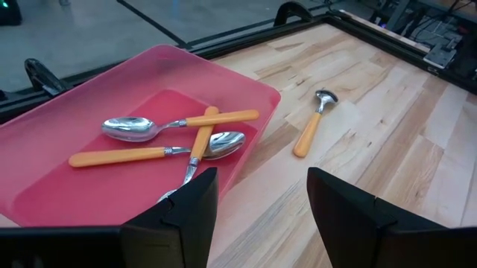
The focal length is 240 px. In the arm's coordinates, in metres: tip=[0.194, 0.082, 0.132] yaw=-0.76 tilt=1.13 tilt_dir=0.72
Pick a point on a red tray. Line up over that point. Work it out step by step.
Red tray: pixel (161, 88)
Going straight down, the gripper lands: below the image
Error right in the image ≈ -0.106 m
Error up in the image ≈ 0.242 m
Image right, in the arm's axes = (cos(yaw), sin(yaw)) = (cos(-0.76), sin(-0.76)) = (0.725, -0.689)
Image up, in the arm's axes = (-sin(yaw), cos(yaw)) = (0.689, 0.725)
Move = error right × image right + error up × image up = -0.106 × (0.725, -0.689) + 0.242 × (0.689, 0.725) = (0.090, 0.248) m
Goal = tip + move = (0.194, 0.082) + (0.090, 0.248) = (0.284, 0.330) m
Distance to move = √(0.090² + 0.248²) = 0.264 m
Lined up before moving (within 0.02 m)? 0.264 ≥ 0.02, so no
